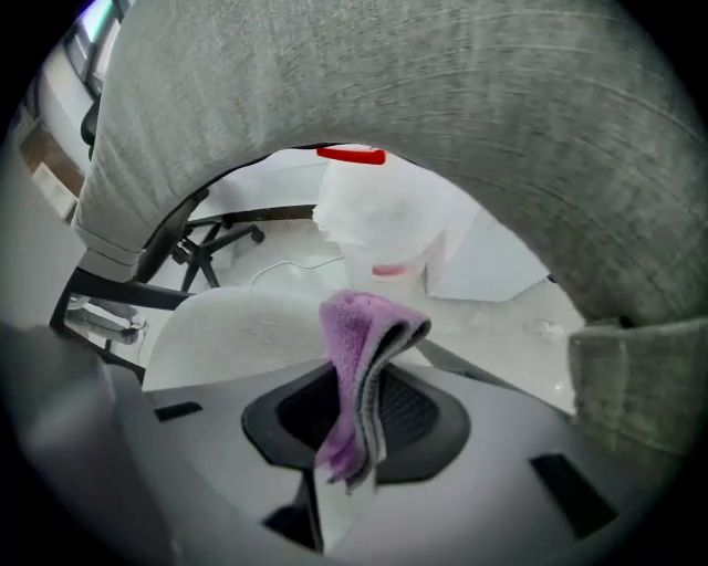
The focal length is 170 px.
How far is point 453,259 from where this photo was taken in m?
0.37

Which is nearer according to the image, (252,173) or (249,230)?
(252,173)

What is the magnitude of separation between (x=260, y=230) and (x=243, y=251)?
0.16 meters

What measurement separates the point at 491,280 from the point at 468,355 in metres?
0.26

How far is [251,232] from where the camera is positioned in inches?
31.56

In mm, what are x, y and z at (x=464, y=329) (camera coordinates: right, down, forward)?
(363, 177, 506)

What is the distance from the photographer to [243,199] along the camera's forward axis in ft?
2.55

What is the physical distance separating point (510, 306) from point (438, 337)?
1.071 feet

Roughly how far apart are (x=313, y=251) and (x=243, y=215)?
23.46 inches

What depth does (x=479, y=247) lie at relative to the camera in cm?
32.0

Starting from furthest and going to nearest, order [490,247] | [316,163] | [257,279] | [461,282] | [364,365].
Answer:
[257,279], [316,163], [461,282], [490,247], [364,365]

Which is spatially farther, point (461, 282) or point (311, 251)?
point (311, 251)

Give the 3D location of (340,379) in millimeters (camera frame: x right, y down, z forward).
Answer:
(-11, 59, 88)

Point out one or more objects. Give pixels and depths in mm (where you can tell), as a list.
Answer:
- white plastic bag [382, 221]
- cloth [361, 332]: 88 mm

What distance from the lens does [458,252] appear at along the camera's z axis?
1.144 feet

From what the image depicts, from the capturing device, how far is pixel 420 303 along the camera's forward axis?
56.5 cm

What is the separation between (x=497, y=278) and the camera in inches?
15.78

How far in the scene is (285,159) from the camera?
560 millimetres
